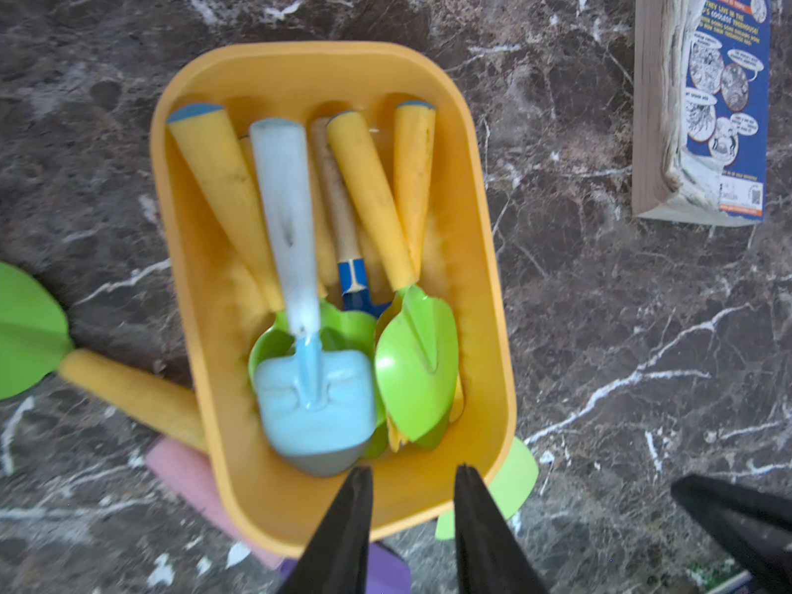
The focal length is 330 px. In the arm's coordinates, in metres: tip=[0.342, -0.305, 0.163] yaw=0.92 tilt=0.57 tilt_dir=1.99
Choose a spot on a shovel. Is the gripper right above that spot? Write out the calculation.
Shovel: at (313, 386)
Spot straight below the gripper: (359, 389)
Offset right in the picture: about -0.027 m
Offset up in the picture: about 0.004 m
Picture right, in the arm's axes = (cos(yaw), sin(yaw)) = (cos(0.92), sin(0.92)) = (0.606, 0.796)
Picture up, in the arm's axes = (-sin(yaw), cos(yaw)) = (-0.796, 0.606)
Move = offset right * picture right + offset up * picture up = -0.027 * (0.606, 0.796) + 0.004 * (-0.796, 0.606) = (-0.020, -0.019) m
Goal = tip + move = (0.342, -0.305) + (-0.020, -0.019) = (0.322, -0.324) m
Length of the move = sqrt((-0.020)^2 + (-0.019)^2) = 0.028 m
Lined up (within 0.02 m)? 0.028 >= 0.02, so no
